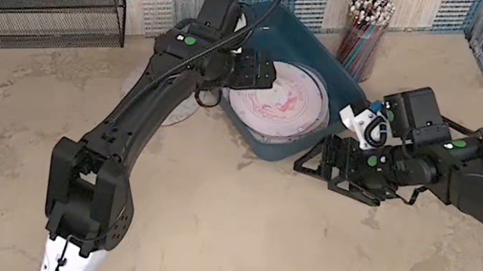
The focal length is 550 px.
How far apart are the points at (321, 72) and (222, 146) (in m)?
0.27
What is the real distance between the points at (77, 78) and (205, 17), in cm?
45.8
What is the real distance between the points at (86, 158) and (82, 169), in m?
0.02
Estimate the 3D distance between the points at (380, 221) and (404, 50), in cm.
43.7
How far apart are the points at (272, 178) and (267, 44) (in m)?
0.36
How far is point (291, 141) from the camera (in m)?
1.03
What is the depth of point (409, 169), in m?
0.69
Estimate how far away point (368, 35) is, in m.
1.05
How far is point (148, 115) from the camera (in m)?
0.68
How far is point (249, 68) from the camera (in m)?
0.89
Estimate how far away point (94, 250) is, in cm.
64.2
